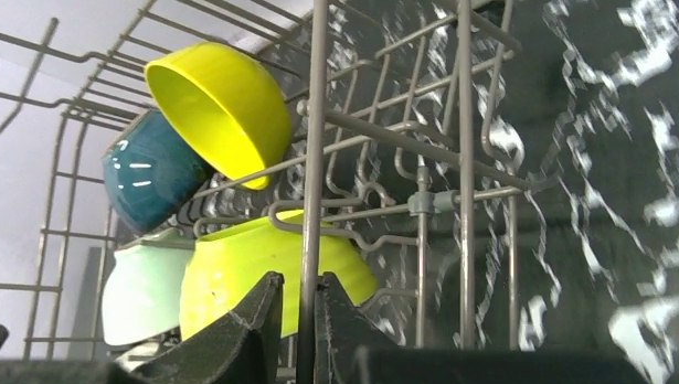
[request] Along the viewing direction, how far away is the spot at pixel (169, 235)?
[reply] 37.8 centimeters.
[request] Tell me whether the spot at pixel (675, 350) is closer to the camera than the spot at pixel (116, 345). Reply YES or NO.
[reply] YES.
[request] What depth would a depth sensor at the camera report for the spot at pixel (277, 310)?
[reply] 12.7 centimeters.
[request] Which one is more in the foreground, the spot at pixel (184, 105) or the spot at pixel (541, 255)?
[reply] The spot at pixel (541, 255).
[request] Need depth of the spot at pixel (262, 43) from the camera.
[reply] 59.6 centimeters.
